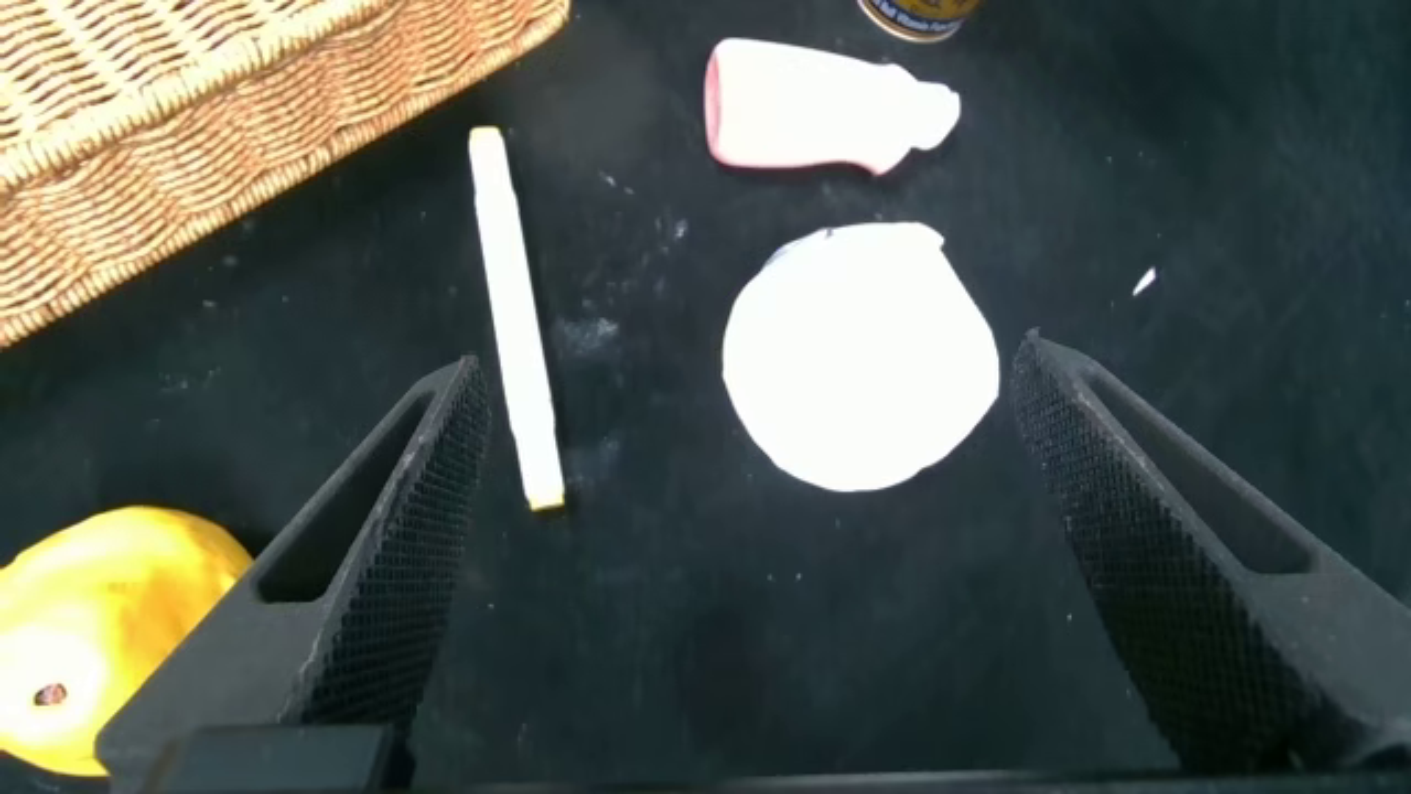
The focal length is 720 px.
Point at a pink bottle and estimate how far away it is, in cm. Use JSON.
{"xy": [805, 106], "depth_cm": 30.1}
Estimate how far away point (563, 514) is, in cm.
26.1
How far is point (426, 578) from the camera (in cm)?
9.2
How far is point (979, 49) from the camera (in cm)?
36.9
